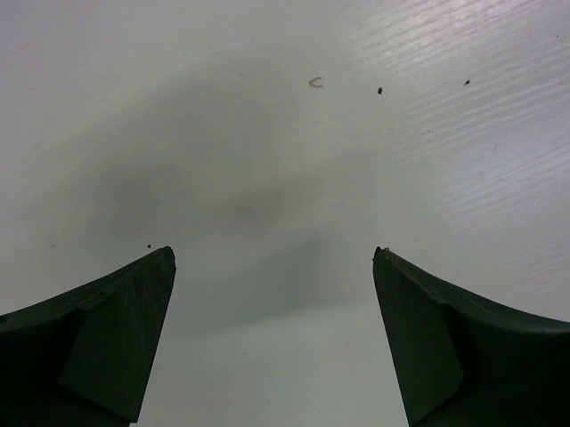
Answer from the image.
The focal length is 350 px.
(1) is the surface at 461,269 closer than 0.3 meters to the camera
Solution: Yes
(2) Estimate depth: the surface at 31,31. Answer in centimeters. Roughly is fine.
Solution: 17 centimeters
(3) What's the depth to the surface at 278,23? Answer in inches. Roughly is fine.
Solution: 6 inches
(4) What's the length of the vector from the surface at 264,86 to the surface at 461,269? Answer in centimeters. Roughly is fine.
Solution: 15 centimeters
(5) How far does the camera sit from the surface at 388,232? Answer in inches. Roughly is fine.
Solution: 8 inches
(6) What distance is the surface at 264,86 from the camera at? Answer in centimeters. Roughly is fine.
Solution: 17 centimeters
